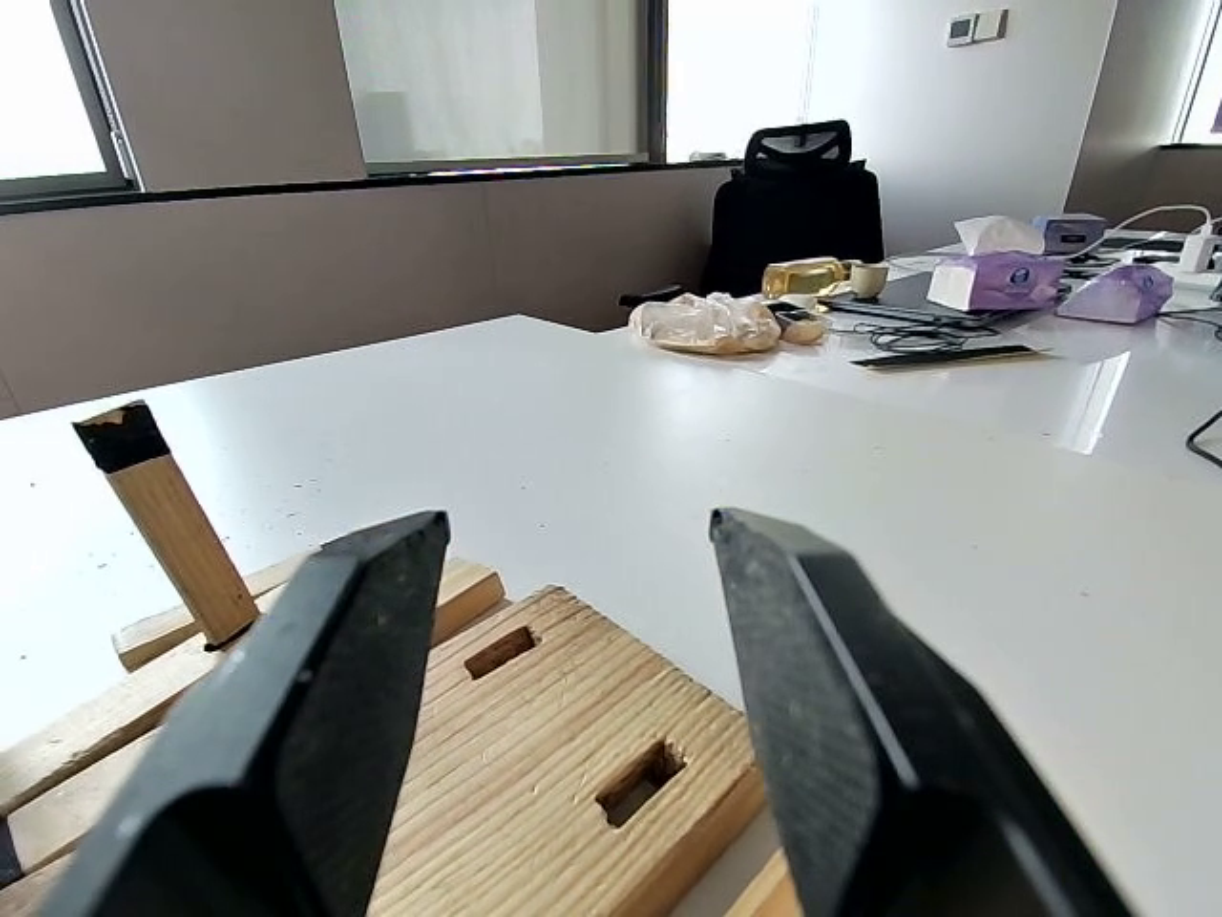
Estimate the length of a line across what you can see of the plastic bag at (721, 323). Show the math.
True span ~ 19.4 cm
Opposite edges: (631, 323), (778, 323)
Span in the image = 778 - 631 = 147 px
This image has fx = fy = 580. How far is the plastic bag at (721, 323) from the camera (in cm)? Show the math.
Distance from the camera = focal length * true span / span in the image = 580 * 19.4 / 147 = 76.5 cm
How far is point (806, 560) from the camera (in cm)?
7.3
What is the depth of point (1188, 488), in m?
0.385
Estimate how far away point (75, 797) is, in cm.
19.3
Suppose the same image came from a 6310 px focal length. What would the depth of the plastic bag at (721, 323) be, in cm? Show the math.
Distance from the camera = focal length * true span / span in the image = 6310 * 19.4 / 147 = 832.7 cm
